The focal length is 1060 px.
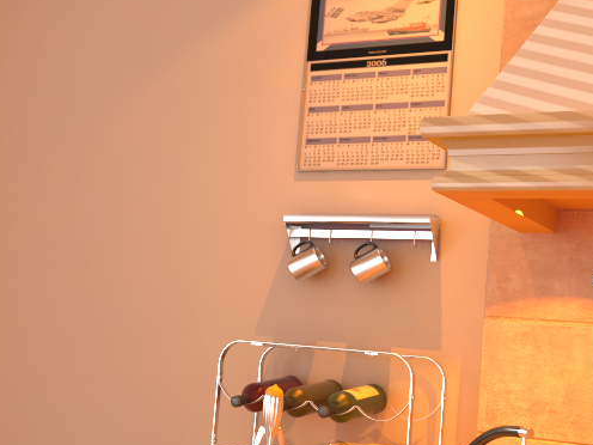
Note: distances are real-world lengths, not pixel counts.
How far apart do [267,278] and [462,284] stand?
544 millimetres

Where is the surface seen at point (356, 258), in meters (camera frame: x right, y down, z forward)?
(0.15, 0.09, 2.65)

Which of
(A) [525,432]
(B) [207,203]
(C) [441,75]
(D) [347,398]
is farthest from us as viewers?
(B) [207,203]

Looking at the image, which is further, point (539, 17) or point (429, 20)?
point (429, 20)

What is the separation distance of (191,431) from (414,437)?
25.6 inches

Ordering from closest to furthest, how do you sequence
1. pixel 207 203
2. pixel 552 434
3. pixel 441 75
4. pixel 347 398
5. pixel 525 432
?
pixel 525 432, pixel 552 434, pixel 347 398, pixel 441 75, pixel 207 203

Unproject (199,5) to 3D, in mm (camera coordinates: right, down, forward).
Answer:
(-286, -634, 3097)

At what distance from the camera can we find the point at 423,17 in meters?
2.74

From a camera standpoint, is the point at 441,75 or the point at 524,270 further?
the point at 441,75

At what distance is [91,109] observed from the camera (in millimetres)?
3233

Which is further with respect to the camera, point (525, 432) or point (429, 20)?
point (429, 20)

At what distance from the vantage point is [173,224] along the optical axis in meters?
3.02

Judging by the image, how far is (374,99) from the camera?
9.10 ft

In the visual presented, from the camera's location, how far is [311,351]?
9.03 ft

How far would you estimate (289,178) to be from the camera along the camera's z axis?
2.86 metres

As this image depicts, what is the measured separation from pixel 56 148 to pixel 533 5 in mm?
1550

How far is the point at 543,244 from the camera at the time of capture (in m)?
2.36

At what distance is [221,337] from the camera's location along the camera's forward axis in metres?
2.89

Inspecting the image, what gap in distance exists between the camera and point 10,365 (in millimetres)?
3236

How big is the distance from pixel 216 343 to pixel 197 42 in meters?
0.88

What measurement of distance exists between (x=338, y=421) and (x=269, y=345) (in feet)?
0.83

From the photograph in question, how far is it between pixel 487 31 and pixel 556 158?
0.89m

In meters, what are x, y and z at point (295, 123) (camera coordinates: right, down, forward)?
(0.00, -0.27, 2.88)
